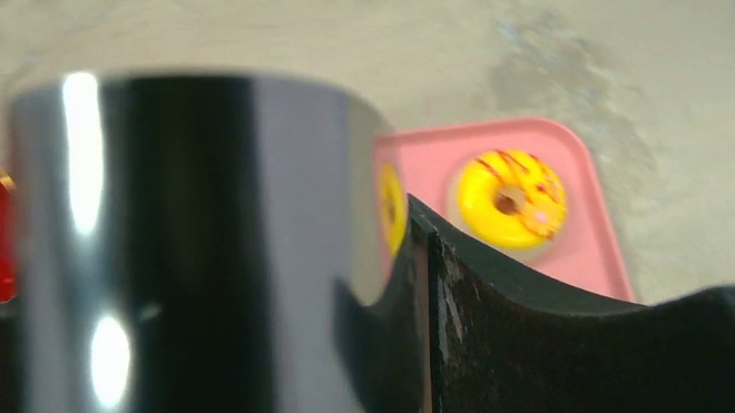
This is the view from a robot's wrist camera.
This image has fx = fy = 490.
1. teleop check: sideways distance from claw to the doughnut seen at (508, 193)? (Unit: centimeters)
right: 11.9 centimeters
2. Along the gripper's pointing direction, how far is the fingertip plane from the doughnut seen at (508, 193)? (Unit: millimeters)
78 millimeters
